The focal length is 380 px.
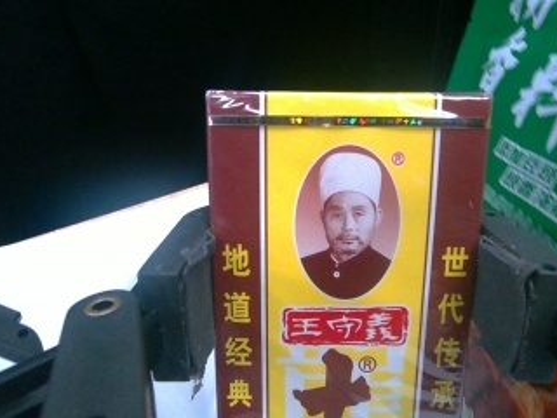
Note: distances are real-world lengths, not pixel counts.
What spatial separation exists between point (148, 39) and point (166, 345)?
107.2cm

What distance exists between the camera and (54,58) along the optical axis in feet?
3.04

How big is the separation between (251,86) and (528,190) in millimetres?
1126

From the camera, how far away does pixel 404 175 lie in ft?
0.25

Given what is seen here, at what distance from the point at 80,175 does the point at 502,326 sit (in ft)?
3.87

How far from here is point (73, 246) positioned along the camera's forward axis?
0.32 metres

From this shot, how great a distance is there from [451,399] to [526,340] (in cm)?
2.8

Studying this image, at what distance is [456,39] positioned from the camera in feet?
3.77

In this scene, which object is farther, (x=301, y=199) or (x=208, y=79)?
(x=208, y=79)

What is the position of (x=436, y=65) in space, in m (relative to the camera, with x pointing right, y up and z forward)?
(0.528, 0.481, 1.228)

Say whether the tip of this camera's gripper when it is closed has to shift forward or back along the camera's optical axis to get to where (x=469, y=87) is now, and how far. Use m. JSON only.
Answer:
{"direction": "forward", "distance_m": 0.041}

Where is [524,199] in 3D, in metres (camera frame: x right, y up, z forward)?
(0.081, 0.003, 0.118)

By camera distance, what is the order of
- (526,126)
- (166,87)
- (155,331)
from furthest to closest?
(166,87), (526,126), (155,331)

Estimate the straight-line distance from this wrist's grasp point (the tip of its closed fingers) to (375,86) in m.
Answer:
1.39

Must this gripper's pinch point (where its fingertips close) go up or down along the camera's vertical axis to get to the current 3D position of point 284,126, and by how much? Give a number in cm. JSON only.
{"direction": "up", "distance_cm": 2.3}

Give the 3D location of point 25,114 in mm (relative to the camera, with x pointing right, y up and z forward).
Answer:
(-613, 231, 957)

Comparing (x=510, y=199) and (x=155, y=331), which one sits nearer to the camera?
(x=155, y=331)

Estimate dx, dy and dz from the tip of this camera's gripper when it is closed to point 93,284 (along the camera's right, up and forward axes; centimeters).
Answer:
(-14.9, -4.8, 16.9)

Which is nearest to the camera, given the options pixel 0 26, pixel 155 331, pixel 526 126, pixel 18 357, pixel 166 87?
pixel 155 331

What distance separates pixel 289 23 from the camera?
1123 mm

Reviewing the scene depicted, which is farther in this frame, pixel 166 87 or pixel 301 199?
pixel 166 87

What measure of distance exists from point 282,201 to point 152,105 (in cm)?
108.8

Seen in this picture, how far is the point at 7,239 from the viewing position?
1098mm

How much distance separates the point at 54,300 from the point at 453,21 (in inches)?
50.26

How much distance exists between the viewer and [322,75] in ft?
4.12

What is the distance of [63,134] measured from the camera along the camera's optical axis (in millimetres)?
1015

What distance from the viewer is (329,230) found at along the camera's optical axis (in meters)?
0.08
